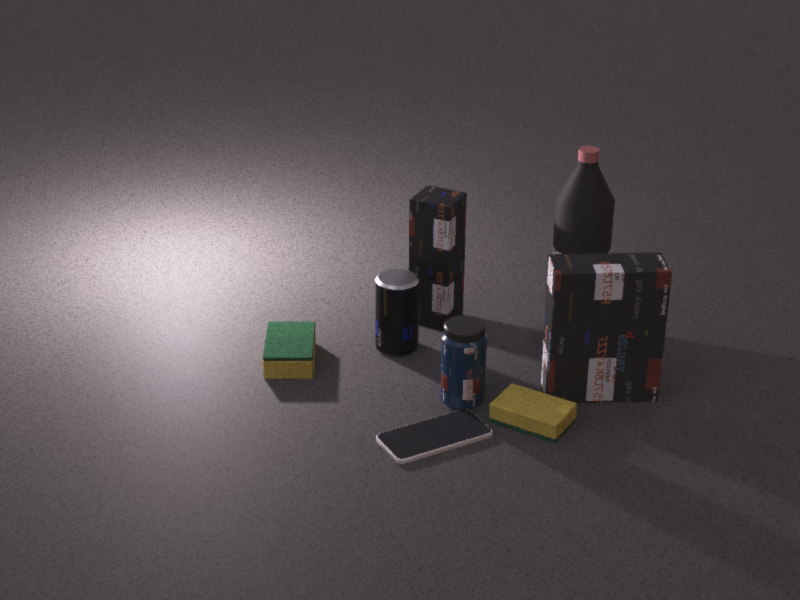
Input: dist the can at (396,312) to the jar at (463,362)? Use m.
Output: 0.18 m
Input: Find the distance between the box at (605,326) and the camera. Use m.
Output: 1.88 m
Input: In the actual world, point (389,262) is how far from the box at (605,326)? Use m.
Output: 0.57 m
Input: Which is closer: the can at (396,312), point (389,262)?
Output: The can at (396,312)
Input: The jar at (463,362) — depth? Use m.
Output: 1.88 m
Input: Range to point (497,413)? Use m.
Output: 1.88 m
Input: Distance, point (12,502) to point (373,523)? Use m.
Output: 0.46 m
